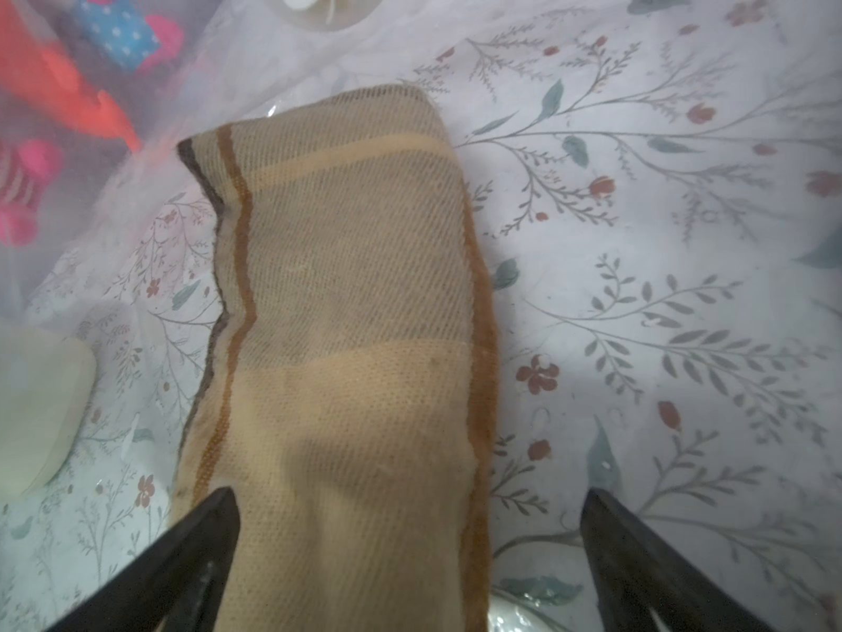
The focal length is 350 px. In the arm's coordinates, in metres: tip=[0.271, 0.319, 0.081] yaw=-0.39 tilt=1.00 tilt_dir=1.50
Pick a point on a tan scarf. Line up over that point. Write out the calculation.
Tan scarf: pixel (348, 274)
Spot straight below the gripper: (481, 509)
Gap right in the image ≈ -0.033 m
Gap up in the image ≈ 0.082 m
Image right, in the arm's axes = (cos(yaw), sin(yaw)) = (cos(-0.39), sin(-0.39)) = (0.925, -0.380)
Image up, in the arm's axes = (-sin(yaw), cos(yaw)) = (0.380, 0.925)
Move = gap right * image right + gap up * image up = -0.033 * (0.925, -0.380) + 0.082 * (0.380, 0.925) = (0.001, 0.088) m
Goal = tip + move = (0.271, 0.319) + (0.001, 0.088) = (0.272, 0.407) m
Length of the move = sqrt(0.001^2 + 0.088^2) = 0.088 m
Already lined up (within 0.02 m)? 0.088 >= 0.02, so no
